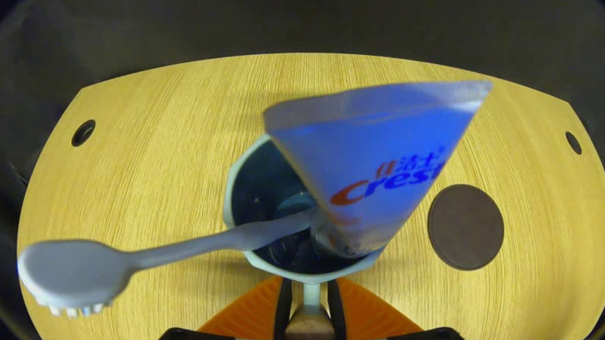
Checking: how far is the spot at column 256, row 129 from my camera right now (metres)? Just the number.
0.252
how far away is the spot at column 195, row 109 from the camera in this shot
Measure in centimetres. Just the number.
27.1
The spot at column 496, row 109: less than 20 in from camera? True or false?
True
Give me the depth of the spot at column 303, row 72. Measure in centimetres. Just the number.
30.2
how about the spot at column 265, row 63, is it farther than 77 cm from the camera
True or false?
False
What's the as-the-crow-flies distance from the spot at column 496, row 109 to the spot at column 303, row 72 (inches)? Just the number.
12.0
